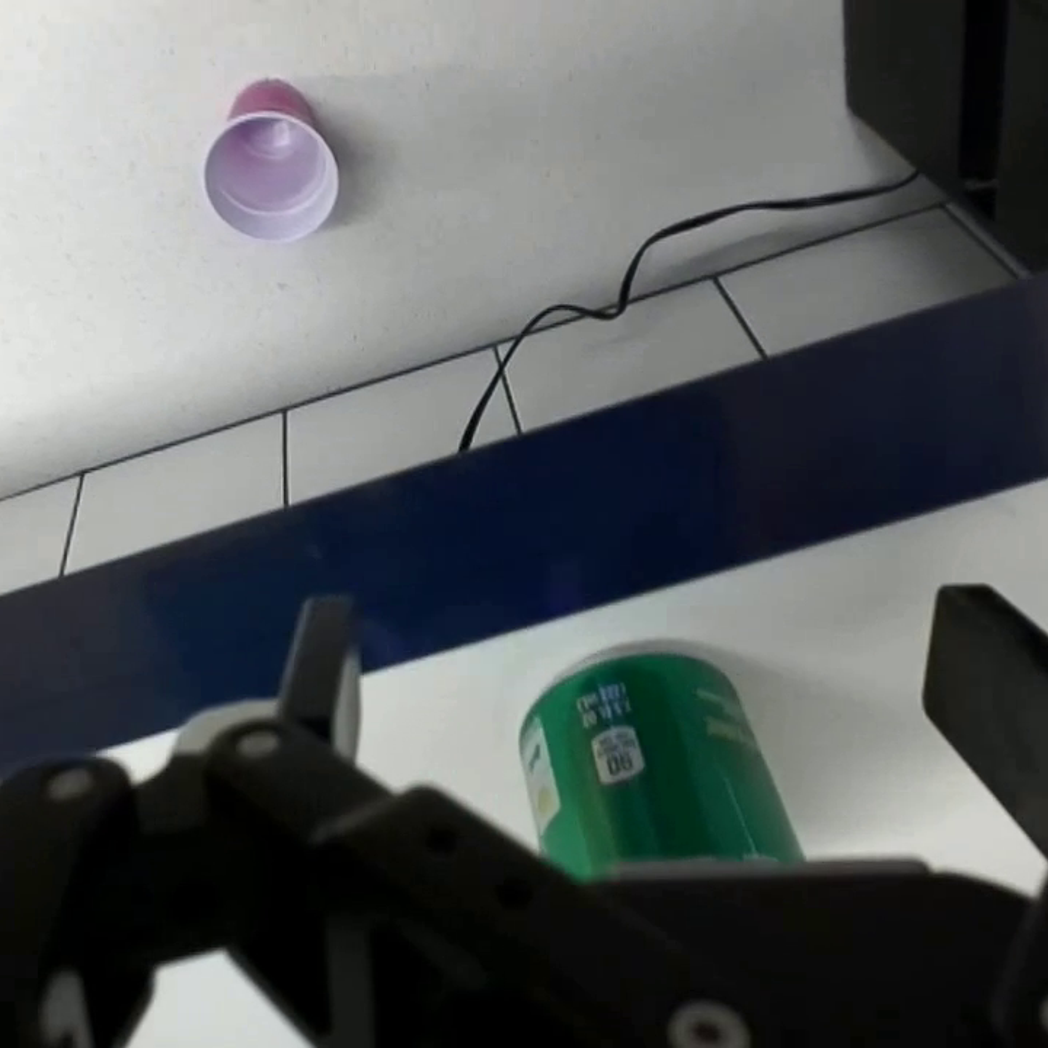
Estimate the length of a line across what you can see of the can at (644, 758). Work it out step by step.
Actual size ≈ 5.5 cm
Endpoints: (523, 768), (760, 749)
Size in pixels = √((760 − 523)² + (768 − 749)²) = 238 px
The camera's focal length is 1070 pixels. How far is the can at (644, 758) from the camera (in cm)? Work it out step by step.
Depth = focal length × actual size / size in pixels = 1070 × 5.5 / 238 = 24.7 cm
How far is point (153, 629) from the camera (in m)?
0.293
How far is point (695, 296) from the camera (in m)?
0.938
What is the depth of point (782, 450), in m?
0.274
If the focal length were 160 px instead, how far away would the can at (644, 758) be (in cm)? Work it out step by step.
Depth = focal length × actual size / size in pixels = 160 × 5.5 / 238 = 3.7 cm
